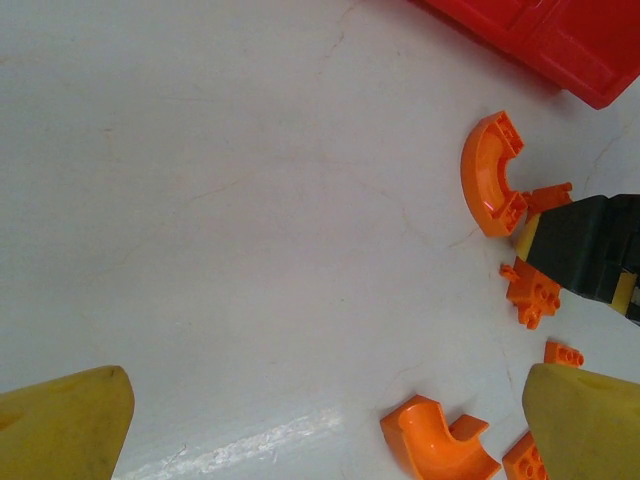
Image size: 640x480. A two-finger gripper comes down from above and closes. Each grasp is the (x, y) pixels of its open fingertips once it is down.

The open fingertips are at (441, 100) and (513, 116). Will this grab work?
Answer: No

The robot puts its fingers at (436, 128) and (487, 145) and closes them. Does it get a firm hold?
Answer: No

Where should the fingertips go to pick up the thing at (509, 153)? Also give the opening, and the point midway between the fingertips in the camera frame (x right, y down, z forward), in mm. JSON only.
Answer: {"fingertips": [[445, 136], [523, 157]], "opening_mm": 86, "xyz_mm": [121, -67, 284]}

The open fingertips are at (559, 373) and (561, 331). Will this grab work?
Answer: Yes

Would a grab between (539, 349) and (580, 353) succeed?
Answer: Yes

